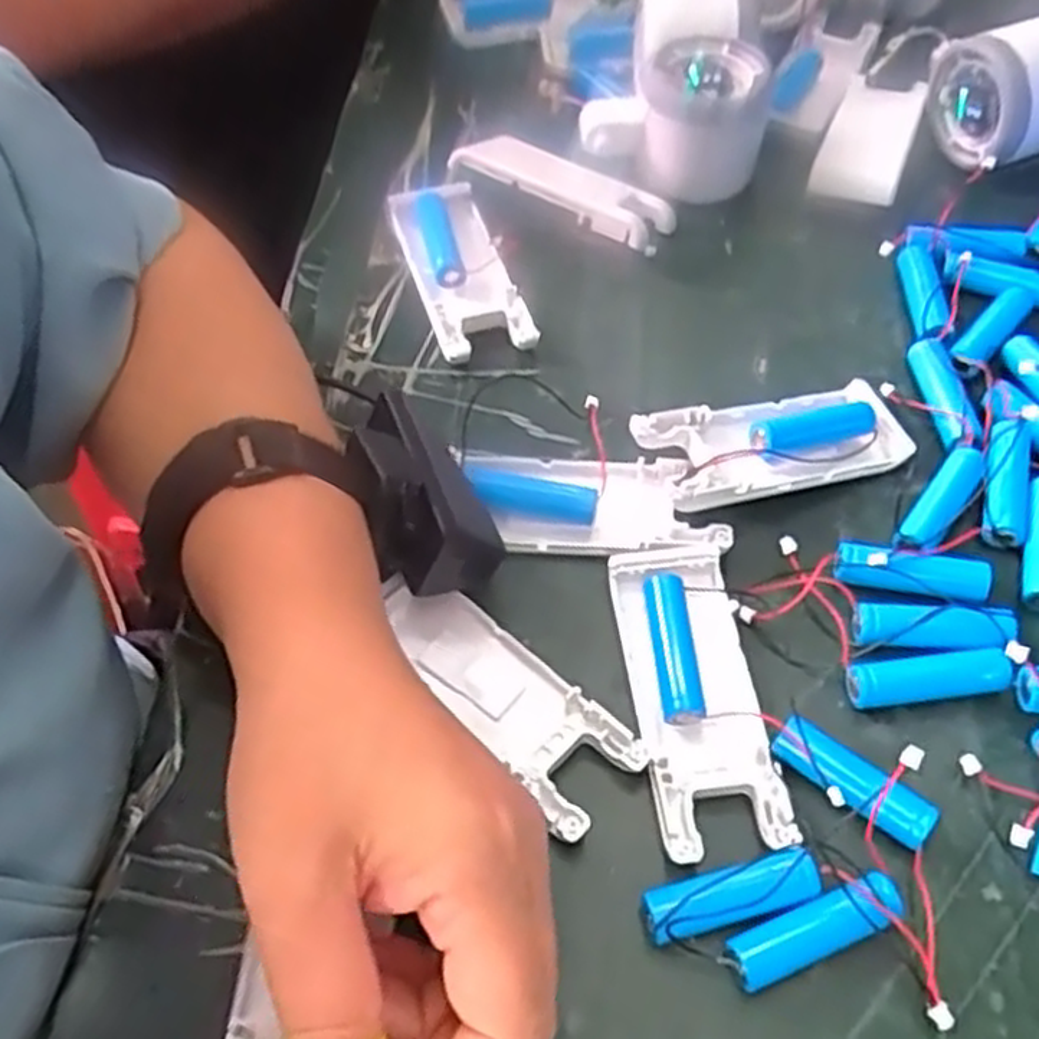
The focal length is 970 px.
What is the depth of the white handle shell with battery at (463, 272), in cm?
43.3
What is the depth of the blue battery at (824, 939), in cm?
27.5
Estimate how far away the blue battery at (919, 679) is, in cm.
31.8
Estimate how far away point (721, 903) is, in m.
0.272
